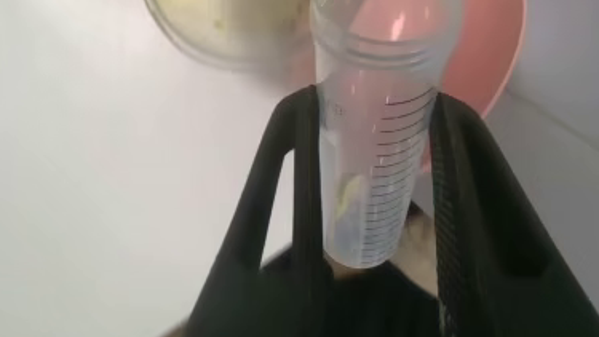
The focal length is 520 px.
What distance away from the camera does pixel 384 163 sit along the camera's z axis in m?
0.131

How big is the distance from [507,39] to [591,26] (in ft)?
0.266

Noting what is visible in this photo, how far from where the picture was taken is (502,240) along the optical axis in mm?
87

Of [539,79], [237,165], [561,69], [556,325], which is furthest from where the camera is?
[539,79]

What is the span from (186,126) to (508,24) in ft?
0.668

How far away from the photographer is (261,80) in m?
0.316

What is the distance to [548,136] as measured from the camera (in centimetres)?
46.2

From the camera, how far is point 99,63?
25.8 cm

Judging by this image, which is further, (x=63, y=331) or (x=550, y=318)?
(x=63, y=331)

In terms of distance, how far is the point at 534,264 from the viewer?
8.2cm

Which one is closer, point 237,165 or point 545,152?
point 237,165

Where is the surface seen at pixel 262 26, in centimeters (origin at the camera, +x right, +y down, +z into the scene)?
(-2.1, -8.1, 29.4)

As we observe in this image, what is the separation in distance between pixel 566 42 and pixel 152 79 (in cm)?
29.7

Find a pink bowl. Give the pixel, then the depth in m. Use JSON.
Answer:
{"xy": [478, 16], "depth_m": 0.312}

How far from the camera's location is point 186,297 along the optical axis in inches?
15.76

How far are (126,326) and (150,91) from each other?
7.41 inches

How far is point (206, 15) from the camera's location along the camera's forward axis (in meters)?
0.272

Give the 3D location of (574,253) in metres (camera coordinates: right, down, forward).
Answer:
(0.279, 0.086, 0.516)
